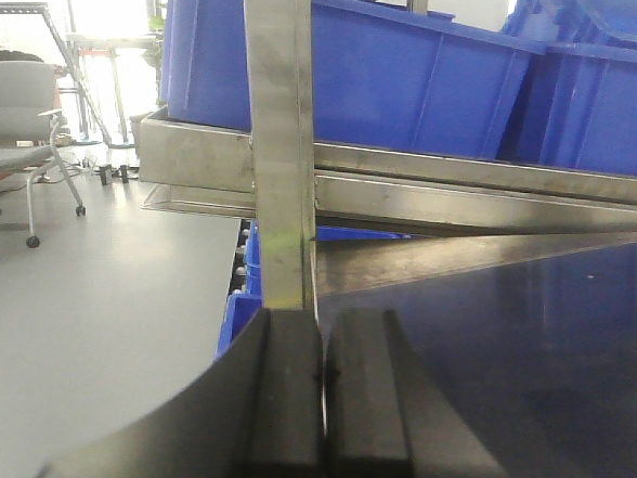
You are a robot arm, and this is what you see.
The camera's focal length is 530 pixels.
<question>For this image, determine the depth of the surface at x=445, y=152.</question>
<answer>Around 70 cm.</answer>
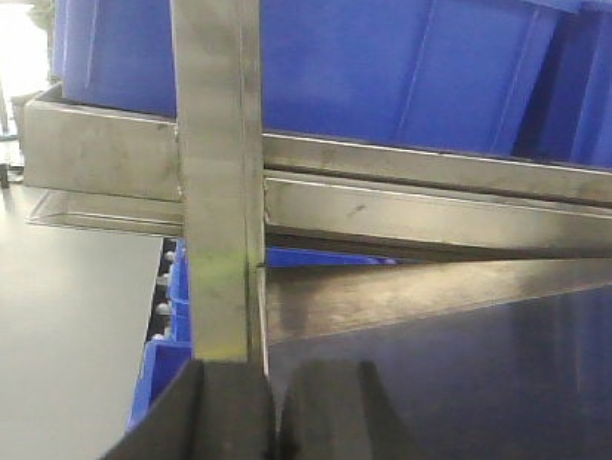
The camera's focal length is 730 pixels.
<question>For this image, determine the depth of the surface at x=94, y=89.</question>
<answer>Around 61 cm.</answer>
